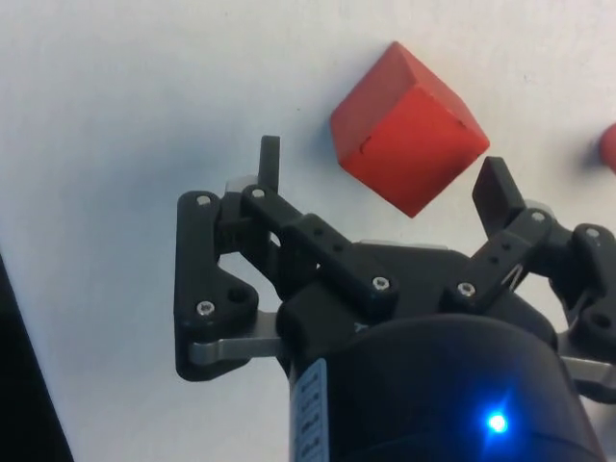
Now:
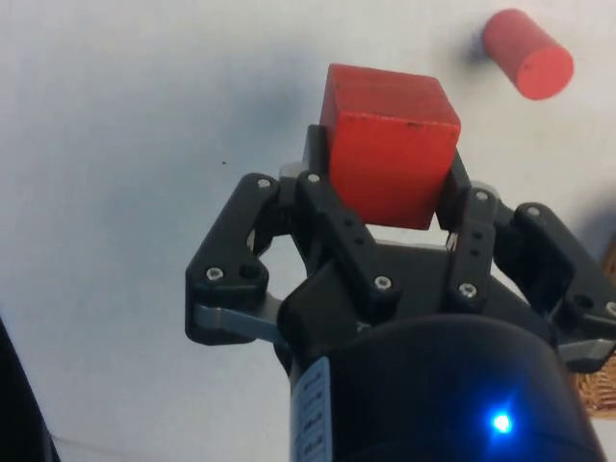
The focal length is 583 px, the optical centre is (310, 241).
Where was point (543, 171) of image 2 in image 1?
out of view
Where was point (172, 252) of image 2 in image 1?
hidden
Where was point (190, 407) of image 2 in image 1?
out of view
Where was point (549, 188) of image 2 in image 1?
out of view
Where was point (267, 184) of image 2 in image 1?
moved
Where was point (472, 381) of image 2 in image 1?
on the gripper
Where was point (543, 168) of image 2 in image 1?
out of view
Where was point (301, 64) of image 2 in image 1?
hidden
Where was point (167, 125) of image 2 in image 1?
hidden
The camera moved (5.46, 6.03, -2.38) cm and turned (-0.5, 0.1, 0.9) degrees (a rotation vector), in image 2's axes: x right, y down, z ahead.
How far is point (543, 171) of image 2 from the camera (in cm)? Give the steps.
In image 1: out of view, so can't triangulate
Depth by eye ≈ 39.8 cm
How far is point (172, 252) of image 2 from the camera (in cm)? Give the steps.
In image 1: hidden, so can't triangulate
Depth by eye ≈ 41.9 cm
